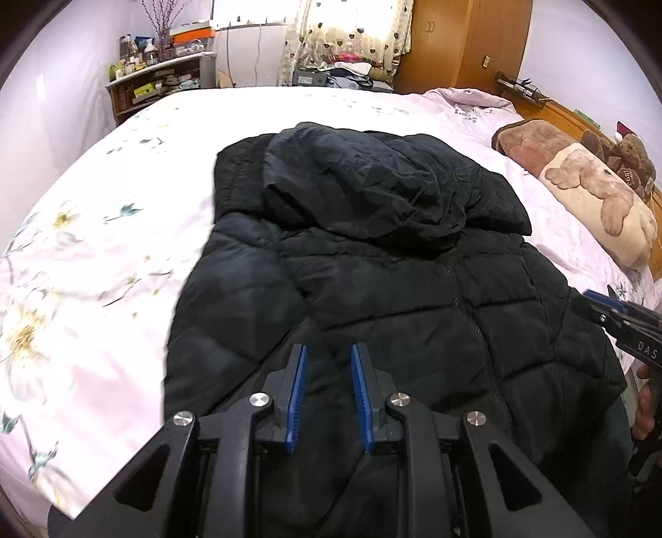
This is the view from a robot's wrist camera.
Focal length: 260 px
The black jacket located at (x=392, y=290) lies at roughly 22 cm from the camera.
The range from the camera to the surface at (x=342, y=338) is 19 cm.
The 3D distance between the surface at (x=528, y=192) and the surface at (x=342, y=338) comes to 72 cm.
